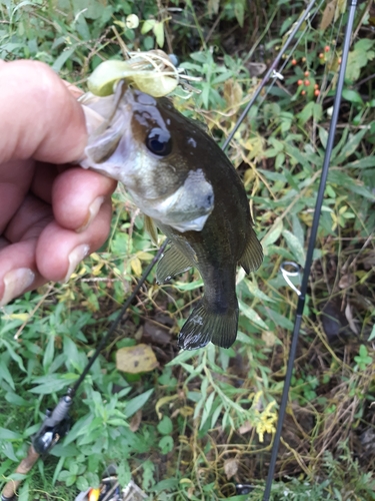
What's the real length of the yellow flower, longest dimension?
Approximately 5.5 cm.

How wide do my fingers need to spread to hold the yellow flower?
Approximately 2.5 cm.

